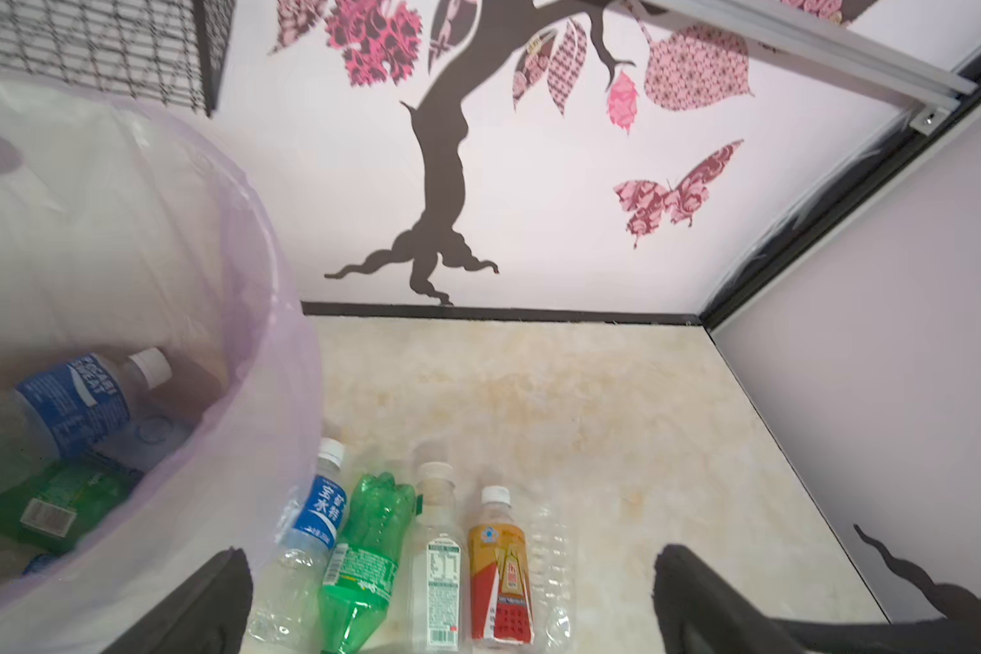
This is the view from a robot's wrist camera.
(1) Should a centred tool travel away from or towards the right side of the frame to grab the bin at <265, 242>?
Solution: Away from.
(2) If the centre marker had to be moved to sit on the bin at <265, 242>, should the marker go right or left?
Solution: Left.
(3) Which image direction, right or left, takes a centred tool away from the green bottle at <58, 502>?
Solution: Right.
